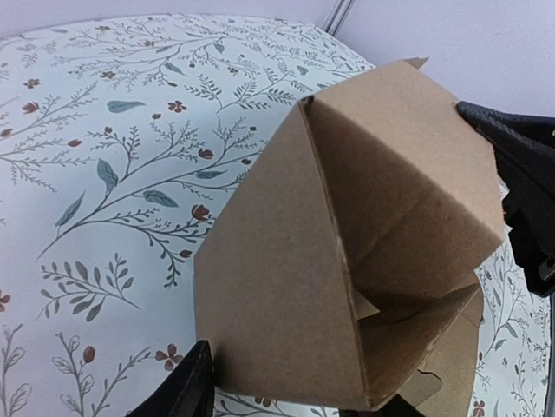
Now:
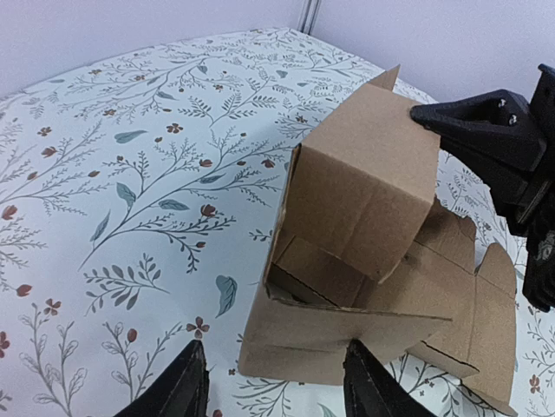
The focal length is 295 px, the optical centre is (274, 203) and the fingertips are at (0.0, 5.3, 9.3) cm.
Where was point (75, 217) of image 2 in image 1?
[44, 192]
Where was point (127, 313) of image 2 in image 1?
[87, 325]
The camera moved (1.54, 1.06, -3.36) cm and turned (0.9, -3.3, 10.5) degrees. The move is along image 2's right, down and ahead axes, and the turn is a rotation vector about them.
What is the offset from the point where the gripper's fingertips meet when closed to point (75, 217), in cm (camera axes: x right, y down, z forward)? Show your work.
Match in image 1: (44, 192)
Lens distortion: too large to triangulate
Depth by eye ≈ 18.2 cm
Right of the camera ≈ -14.5 cm
Down from the camera ≈ 1.0 cm
From the fingertips = (right, down, depth) - fingertips = (-14.5, 1.0, 18.2) - (0.0, 5.3, 9.3) = (-14.5, -4.3, 8.9) cm
Between the fingers? no
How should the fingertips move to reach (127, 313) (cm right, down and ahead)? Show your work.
Match in image 1: (87, 325)
Lens distortion: too large to triangulate
Depth by eye ≈ 14.9 cm
Right of the camera ≈ -8.5 cm
Down from the camera ≈ 6.3 cm
From the fingertips = (right, down, depth) - fingertips = (-8.5, 6.3, 14.9) - (0.0, 5.3, 9.3) = (-8.5, 1.0, 5.6) cm
Between the fingers? no
